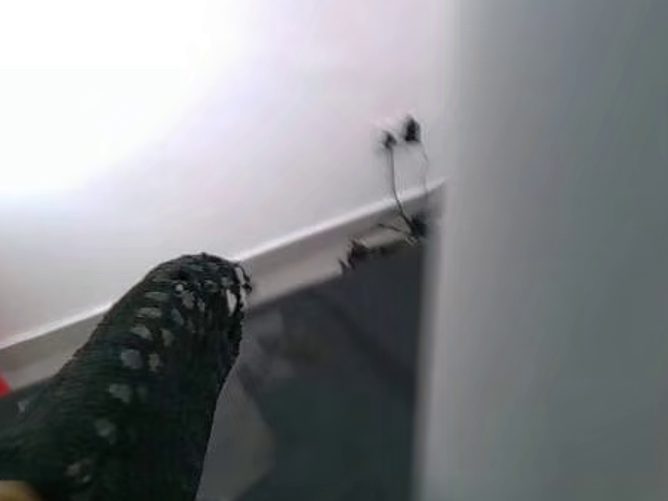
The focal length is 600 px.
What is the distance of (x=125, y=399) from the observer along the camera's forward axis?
0.07m

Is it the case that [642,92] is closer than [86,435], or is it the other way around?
[642,92]

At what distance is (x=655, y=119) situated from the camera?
0.129 ft

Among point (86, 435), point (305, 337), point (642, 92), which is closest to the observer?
point (642, 92)

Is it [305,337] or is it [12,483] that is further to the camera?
[305,337]

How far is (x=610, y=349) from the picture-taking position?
0.05 m

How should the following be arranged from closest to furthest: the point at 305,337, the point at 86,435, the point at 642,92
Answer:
the point at 642,92, the point at 86,435, the point at 305,337

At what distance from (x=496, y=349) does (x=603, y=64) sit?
2.7 centimetres

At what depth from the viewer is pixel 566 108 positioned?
0.04 m

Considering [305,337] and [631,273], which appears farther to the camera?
[305,337]

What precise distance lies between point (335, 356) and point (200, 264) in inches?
9.06

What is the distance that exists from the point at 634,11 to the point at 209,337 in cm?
6.5

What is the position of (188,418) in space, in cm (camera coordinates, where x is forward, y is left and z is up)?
(7.2, 1.7, -2.0)

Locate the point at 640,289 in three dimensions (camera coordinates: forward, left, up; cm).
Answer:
(4.7, -2.6, -0.3)

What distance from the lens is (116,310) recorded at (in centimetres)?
8.0

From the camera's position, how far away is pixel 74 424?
0.204 feet

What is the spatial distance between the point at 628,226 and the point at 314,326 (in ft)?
0.98

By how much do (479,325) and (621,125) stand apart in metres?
0.02

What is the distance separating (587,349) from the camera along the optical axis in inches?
1.99

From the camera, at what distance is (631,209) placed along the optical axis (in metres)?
0.04

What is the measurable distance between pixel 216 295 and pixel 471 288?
0.04 meters

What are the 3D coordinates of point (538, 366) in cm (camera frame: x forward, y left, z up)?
(5.3, -1.9, -1.1)

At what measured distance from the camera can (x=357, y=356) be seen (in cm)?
31.2
